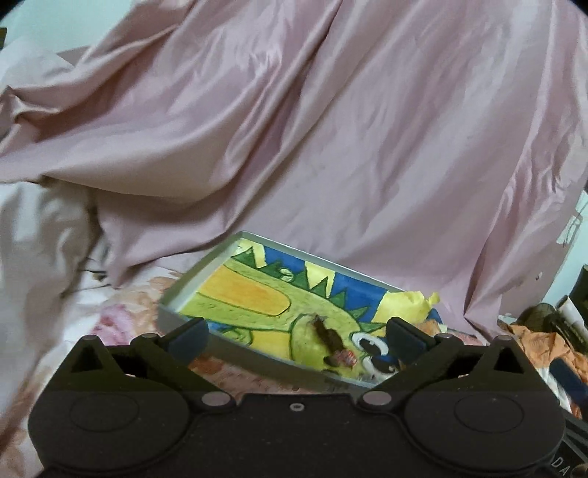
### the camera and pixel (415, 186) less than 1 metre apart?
Yep

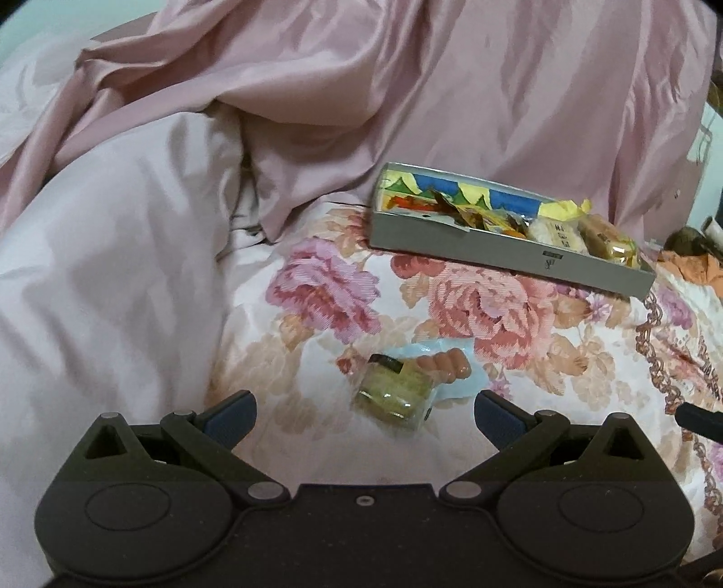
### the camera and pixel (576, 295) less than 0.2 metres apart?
Nope

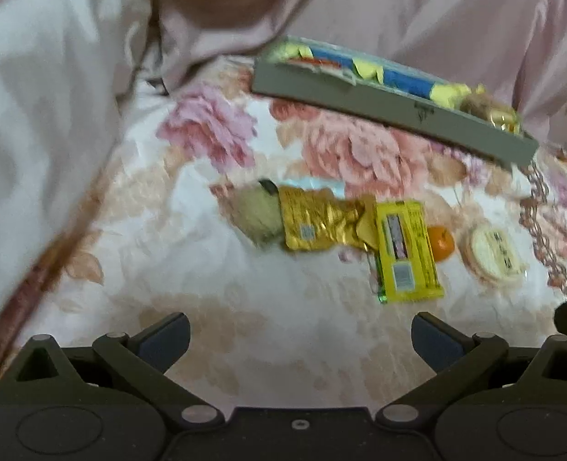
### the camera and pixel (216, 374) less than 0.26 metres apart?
Yep

